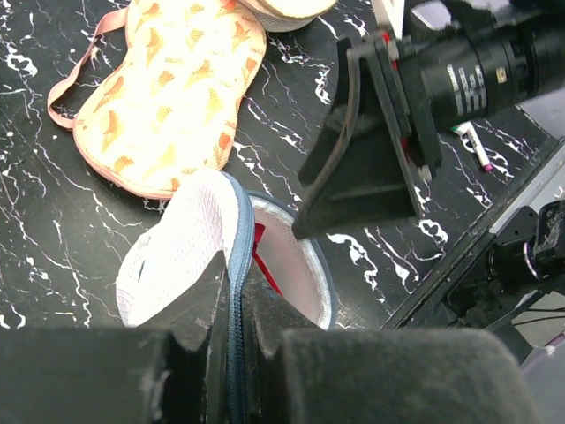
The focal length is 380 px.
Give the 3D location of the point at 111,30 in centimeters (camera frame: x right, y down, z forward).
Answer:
(-22.5, -24.0, 48.2)

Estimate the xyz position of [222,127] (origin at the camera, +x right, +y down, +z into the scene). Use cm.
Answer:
(-6.7, -9.4, 42.1)

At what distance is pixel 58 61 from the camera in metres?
0.45

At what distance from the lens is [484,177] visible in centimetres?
55.9

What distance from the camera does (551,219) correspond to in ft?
1.37

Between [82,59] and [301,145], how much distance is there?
0.29 metres

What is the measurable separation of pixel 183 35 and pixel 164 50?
0.04m

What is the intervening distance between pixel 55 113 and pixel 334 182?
0.36 metres

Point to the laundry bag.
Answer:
(178, 234)

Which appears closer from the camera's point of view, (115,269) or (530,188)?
(115,269)

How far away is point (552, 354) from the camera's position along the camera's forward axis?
1.611 feet

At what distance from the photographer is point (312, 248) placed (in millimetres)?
313

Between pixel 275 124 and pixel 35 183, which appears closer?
pixel 35 183

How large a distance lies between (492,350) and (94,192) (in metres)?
0.44

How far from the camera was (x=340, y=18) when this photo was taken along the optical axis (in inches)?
23.34

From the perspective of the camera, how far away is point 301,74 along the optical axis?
537mm

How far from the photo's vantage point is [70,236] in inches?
15.10

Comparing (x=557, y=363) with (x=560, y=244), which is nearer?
(x=560, y=244)
